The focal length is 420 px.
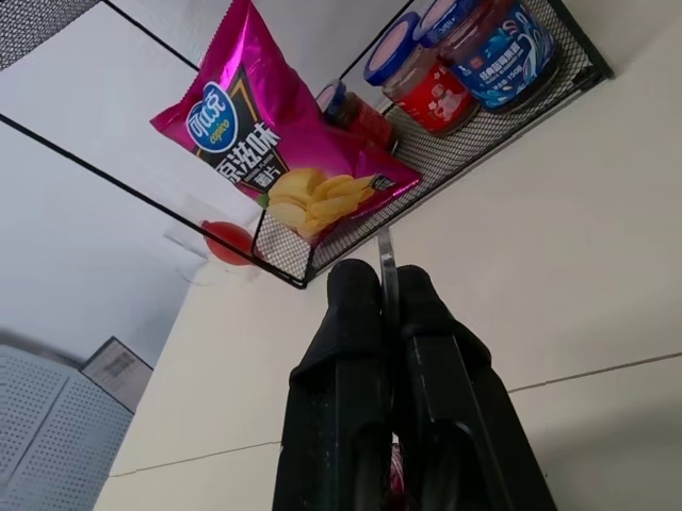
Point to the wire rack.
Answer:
(320,257)

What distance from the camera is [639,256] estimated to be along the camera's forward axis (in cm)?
17.5

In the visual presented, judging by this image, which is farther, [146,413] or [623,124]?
[146,413]

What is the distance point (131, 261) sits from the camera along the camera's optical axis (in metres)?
0.890

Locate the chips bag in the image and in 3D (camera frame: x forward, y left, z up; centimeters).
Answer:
(281, 159), at (32.1, 4.2, 7.4)

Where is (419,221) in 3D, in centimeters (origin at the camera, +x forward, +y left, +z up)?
(31.9, -6.3, 2.6)

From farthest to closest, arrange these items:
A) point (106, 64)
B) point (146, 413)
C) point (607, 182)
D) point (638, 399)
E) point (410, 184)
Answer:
point (146, 413)
point (106, 64)
point (410, 184)
point (607, 182)
point (638, 399)

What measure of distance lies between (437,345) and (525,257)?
177 mm

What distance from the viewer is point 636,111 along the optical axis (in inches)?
8.41

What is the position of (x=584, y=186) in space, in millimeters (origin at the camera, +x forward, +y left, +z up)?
(215, -129, 36)

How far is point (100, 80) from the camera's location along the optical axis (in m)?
0.562

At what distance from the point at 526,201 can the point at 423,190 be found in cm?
9.5

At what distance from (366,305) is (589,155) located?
20.4cm

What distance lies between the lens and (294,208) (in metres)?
0.354

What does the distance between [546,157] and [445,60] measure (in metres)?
0.090

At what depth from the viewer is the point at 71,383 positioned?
1.367m

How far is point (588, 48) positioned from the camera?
22.9 centimetres

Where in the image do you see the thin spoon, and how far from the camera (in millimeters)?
[386,279], 85 millimeters

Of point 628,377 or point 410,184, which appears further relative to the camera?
point 410,184

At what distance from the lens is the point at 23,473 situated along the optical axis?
1.208 metres
